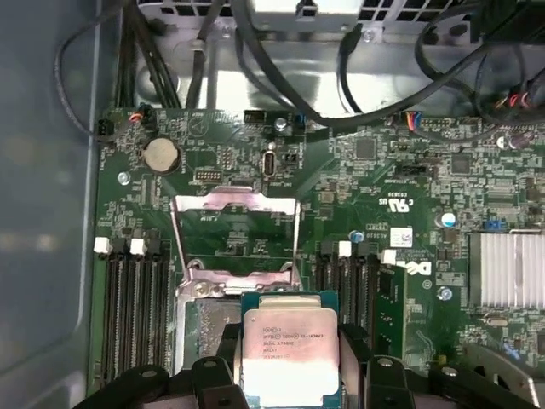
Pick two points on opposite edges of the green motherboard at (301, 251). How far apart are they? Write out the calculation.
True span ≈ 22.3 cm
Edges: (96, 251), (490, 251)
Span in the image = 490 - 96 = 394 px
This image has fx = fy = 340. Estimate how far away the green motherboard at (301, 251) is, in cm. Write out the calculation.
Depth = focal length · true span / span in the image = 340 · 22.3 / 394 = 19.2 cm
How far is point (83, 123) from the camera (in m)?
0.193
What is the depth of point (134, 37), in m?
0.224
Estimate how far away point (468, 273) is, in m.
0.200
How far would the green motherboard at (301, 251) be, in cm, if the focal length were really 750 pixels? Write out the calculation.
Depth = focal length · true span / span in the image = 750 · 22.3 / 394 = 42.4 cm
